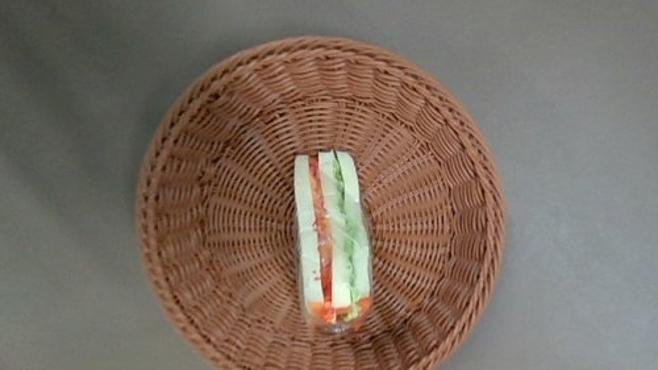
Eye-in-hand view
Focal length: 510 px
teleop here, will the sandwich at (x=334, y=244) fit between the pads at 0.8 inches open?
1. No 2. Yes
Answer:
1
I'm curious how wide the reddish-brown wicker basket at (x=217, y=233) is.
1. 18.3 inches 2. 11.4 inches 3. 7.1 inches
Answer:
2
What's the range from the camera to the sandwich at (x=334, y=244)?
1. 14.0 inches 2. 9.4 inches
Answer:
1
Give me the range from the camera to the reddish-brown wicker basket at (x=217, y=233).
1. 9.2 inches 2. 2.5 inches 3. 4.8 inches 4. 17.5 inches
Answer:
4
